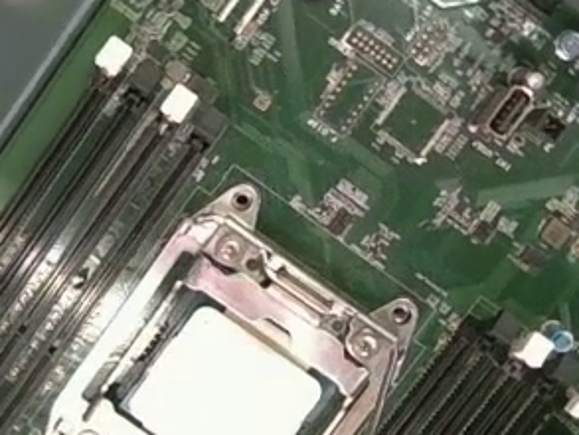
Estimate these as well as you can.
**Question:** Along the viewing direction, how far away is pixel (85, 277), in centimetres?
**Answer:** I'd estimate 22.1 cm.

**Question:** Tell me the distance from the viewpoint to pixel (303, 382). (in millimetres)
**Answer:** Maybe 223 mm.

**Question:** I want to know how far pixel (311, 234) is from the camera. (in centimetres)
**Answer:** Its depth is about 22.6 cm.

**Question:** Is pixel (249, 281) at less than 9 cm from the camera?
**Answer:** nope

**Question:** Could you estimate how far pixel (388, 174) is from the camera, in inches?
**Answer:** I'd say 8.9 in.

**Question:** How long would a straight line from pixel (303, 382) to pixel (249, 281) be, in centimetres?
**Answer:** About 3.2 cm, straight-line.

